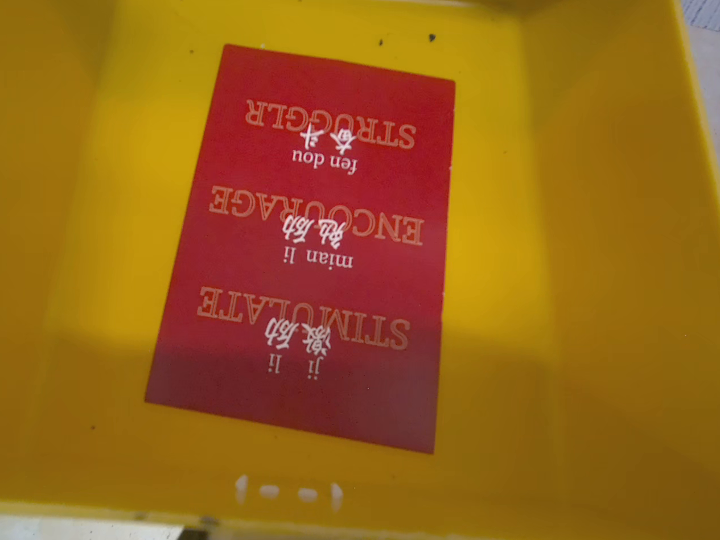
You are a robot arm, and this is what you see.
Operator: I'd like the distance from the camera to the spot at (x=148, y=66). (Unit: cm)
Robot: Roughly 12.7 cm.
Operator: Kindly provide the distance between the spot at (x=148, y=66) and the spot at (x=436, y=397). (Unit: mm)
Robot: Roughly 143 mm.
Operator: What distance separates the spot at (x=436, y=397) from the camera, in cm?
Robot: Roughly 12.7 cm.
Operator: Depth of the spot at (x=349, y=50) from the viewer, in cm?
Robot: Roughly 14.3 cm.
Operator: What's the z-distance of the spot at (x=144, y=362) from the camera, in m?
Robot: Roughly 0.112 m.
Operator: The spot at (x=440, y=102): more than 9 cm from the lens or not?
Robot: Yes.
